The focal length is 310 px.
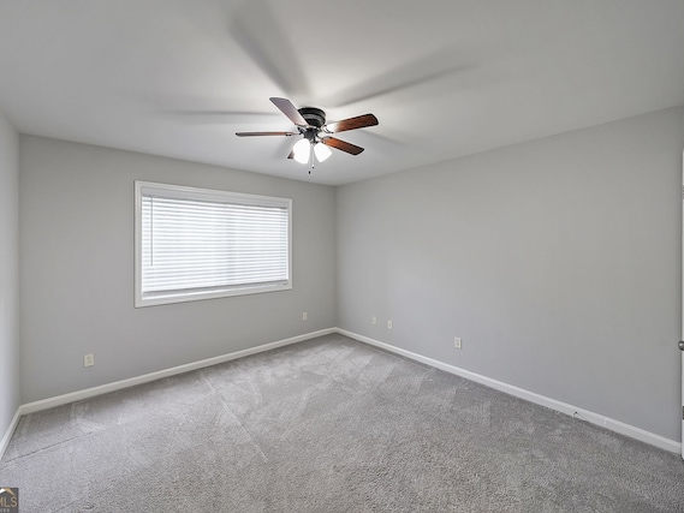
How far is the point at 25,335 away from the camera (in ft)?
8.54

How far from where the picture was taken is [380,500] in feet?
5.92

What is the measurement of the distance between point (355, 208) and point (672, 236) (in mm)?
3291

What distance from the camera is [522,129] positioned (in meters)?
2.71

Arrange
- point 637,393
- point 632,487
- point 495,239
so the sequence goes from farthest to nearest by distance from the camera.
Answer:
point 495,239 → point 637,393 → point 632,487

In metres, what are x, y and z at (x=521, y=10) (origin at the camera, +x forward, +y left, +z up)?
(1.35, -0.76, 1.05)

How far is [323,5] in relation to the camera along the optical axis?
1284 mm

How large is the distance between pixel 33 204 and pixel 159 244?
1.08 m

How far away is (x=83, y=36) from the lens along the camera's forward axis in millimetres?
1416

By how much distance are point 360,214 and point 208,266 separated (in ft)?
7.41

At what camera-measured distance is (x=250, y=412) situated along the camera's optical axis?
2.70 meters

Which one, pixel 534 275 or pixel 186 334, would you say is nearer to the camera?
pixel 534 275

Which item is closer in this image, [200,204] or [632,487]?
[632,487]

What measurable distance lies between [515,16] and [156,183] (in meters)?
3.38

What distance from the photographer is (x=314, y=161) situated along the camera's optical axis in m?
3.54

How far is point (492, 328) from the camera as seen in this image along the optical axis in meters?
3.30

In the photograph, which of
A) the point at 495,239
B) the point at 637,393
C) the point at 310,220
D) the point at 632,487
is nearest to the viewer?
the point at 632,487

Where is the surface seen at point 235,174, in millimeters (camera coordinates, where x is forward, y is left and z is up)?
(3908, 1386, 1050)

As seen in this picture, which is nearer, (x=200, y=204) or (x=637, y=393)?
(x=637, y=393)

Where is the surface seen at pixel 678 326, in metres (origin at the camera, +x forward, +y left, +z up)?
(2.32, -2.38, -0.50)

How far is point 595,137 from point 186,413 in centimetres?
417

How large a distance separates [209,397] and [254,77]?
2.80 metres

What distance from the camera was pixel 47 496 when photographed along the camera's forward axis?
1.73m
